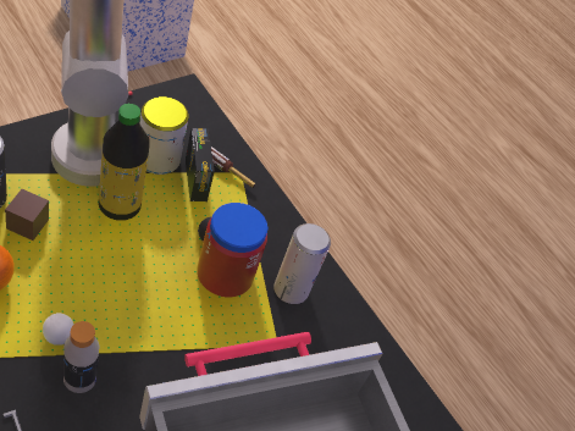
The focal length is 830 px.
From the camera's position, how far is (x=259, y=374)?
0.692m

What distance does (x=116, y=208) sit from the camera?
1.230 metres

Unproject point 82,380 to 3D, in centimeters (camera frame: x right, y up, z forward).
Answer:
(-26.2, -21.2, 103.9)

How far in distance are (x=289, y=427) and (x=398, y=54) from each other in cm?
232.1

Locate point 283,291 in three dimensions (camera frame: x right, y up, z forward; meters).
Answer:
(-0.006, -0.110, 1.210)

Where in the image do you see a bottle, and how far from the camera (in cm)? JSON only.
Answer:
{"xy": [81, 358], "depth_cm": 99.9}

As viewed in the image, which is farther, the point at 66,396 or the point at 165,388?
the point at 66,396

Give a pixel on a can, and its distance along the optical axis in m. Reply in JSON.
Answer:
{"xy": [302, 263], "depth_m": 1.150}

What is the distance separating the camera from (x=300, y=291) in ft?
3.940

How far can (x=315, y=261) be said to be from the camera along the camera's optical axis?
3.764 ft

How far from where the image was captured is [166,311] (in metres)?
1.171

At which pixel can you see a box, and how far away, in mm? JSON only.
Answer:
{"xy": [199, 165], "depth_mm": 1259}

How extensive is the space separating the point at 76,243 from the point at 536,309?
1.495m

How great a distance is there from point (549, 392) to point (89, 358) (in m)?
1.484

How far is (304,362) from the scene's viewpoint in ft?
2.328

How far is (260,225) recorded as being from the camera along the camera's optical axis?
1147mm

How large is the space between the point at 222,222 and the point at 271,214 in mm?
207

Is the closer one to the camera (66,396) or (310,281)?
(66,396)

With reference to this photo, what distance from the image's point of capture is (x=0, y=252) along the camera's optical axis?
109.6cm
